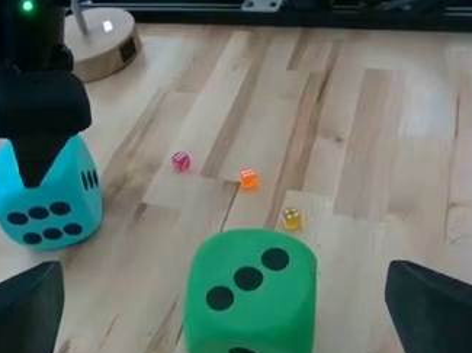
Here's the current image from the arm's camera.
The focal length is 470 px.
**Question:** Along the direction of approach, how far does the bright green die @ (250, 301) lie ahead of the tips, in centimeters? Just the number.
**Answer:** 14.2

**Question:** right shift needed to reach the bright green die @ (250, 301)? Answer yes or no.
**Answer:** Yes

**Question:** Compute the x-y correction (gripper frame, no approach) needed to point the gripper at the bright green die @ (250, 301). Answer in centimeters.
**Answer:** 2.7 to the right; 9.7 down

